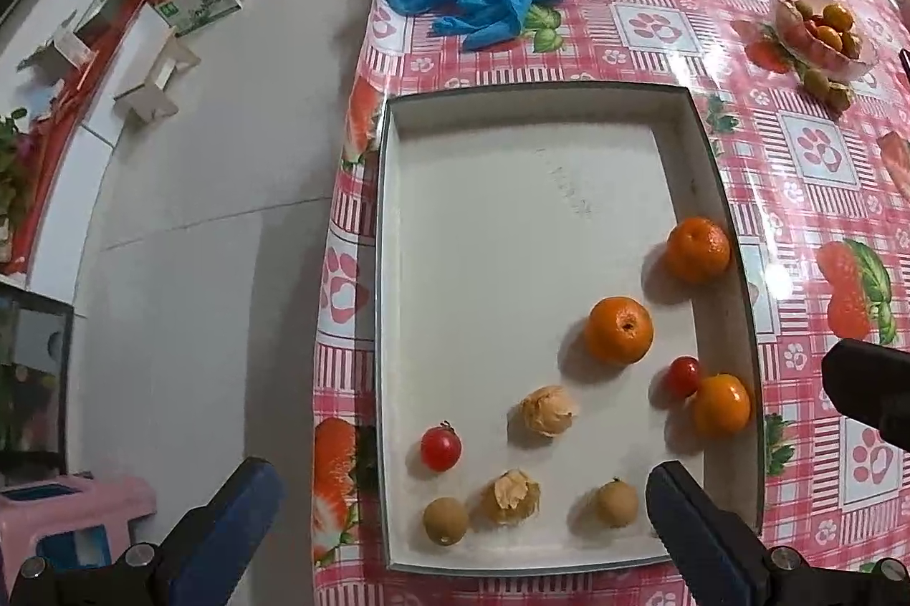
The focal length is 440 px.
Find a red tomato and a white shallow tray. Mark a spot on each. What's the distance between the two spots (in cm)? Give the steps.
Red tomato: pixel (441, 448), depth ≈ 23.4 cm
White shallow tray: pixel (529, 202), depth ≈ 27.0 cm
Gap in the image plane ≈ 15.5 cm
Depth gap = 27.0 − 23.4 = 3.6 cm
Straight-line distance = √(gap in the image plane² + depth gap²) = √(15.5² + 3.6²) = 15.9 cm
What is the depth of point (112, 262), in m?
1.016
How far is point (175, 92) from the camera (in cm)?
114.0
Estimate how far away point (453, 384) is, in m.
0.256
